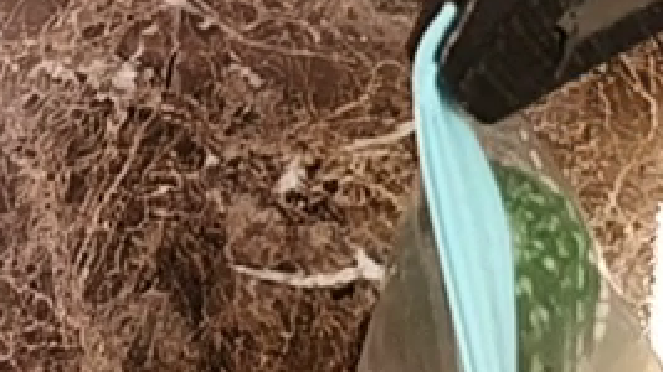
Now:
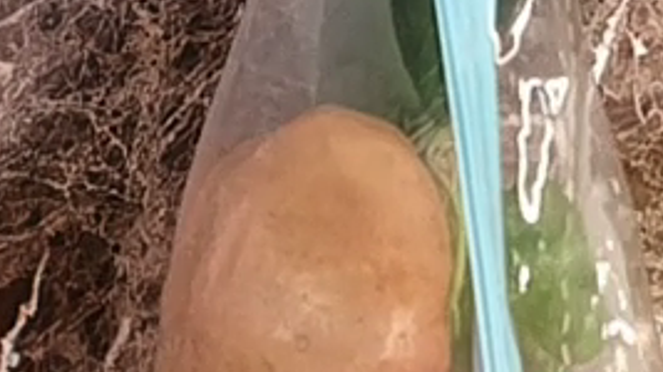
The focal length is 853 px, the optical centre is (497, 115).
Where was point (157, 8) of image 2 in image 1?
[34, 151]
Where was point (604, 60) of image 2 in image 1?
hidden
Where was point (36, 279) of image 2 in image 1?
out of view
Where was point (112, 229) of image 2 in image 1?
out of view
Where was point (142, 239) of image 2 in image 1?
out of view
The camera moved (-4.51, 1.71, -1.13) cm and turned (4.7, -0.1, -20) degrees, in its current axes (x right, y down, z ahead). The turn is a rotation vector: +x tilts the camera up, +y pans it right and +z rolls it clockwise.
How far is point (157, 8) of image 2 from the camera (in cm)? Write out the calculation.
In image 1: (34, 151)
Lens distortion: too large to triangulate
Estimated depth ≈ 30.3 cm
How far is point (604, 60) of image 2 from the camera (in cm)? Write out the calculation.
In image 1: hidden, so can't triangulate
Estimated depth ≈ 35.2 cm
